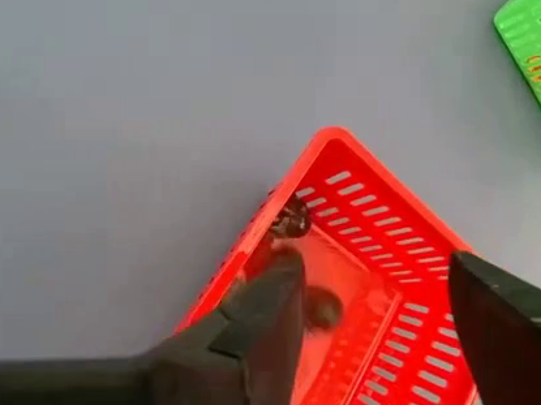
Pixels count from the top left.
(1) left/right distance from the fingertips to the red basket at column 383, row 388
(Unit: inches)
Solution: Probably 0.5 in to the right.
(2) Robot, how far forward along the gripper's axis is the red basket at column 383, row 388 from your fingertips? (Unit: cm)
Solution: Roughly 5.7 cm.
